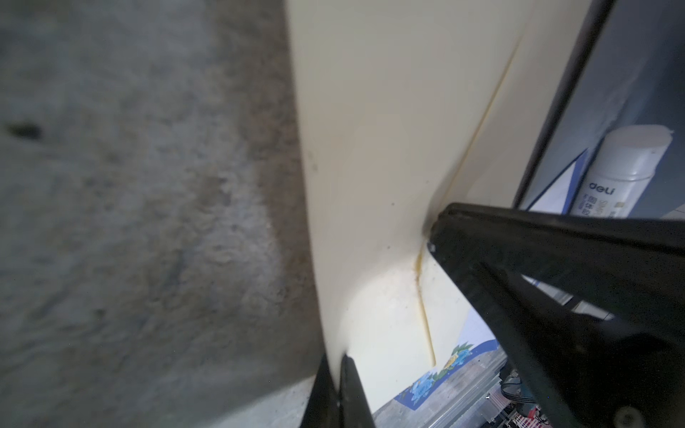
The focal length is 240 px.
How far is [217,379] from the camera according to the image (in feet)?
0.228

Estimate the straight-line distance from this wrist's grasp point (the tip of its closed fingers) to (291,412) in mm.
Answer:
26

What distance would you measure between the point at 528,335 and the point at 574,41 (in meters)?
0.090

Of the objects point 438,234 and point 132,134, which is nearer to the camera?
point 132,134

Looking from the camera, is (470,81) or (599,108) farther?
(599,108)

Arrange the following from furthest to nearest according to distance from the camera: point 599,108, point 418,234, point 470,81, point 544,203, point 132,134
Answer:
point 544,203, point 599,108, point 418,234, point 470,81, point 132,134

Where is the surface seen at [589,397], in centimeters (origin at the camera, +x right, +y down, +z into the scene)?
(7.5, 4.6, 6.9)

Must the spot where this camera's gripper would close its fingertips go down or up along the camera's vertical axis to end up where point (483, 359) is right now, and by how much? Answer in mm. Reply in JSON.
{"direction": "down", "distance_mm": 78}

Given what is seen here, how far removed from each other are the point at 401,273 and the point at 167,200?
7.8 centimetres

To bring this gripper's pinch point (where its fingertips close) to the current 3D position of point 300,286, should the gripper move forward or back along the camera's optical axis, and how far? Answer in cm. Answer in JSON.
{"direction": "back", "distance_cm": 2.5}

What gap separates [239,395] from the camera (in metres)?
0.078

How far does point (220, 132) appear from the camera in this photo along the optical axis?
0.042 metres

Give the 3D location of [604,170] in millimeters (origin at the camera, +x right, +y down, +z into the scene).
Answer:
(163, -32, 142)

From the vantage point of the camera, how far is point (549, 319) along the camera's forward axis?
8.0 cm

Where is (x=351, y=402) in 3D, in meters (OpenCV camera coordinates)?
(0.006, 0.046, 0.067)

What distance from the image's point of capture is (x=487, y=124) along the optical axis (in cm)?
7.7

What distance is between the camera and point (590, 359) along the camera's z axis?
74 millimetres

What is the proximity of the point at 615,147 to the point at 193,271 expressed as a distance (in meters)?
0.214

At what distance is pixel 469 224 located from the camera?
0.073 metres

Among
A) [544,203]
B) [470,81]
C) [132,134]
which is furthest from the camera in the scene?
[544,203]

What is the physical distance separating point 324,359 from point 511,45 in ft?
0.356

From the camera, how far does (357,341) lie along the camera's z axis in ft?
0.320

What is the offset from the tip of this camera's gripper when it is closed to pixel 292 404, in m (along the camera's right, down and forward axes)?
(-0.015, 0.015, 0.002)

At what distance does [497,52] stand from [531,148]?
0.167 ft

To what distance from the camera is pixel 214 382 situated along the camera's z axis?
0.070 meters

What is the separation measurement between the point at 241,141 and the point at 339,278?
0.047m
